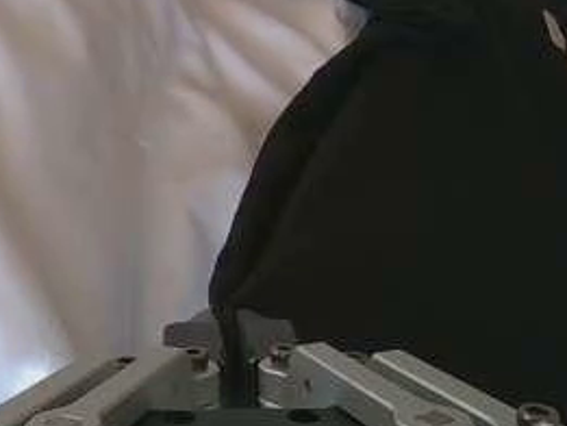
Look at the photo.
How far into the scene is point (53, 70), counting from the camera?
13 inches.
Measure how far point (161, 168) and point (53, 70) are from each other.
3 inches.
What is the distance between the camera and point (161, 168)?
14 inches.
